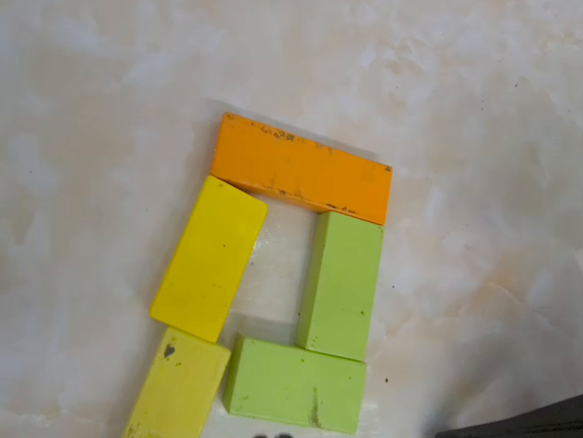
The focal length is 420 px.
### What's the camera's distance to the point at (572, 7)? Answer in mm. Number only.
286

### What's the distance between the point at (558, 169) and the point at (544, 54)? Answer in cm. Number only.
6.9

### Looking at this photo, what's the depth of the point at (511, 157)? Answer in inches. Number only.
10.0

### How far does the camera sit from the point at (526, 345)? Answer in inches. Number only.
9.6

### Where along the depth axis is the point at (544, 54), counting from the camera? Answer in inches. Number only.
10.7

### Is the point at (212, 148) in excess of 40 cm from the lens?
No.

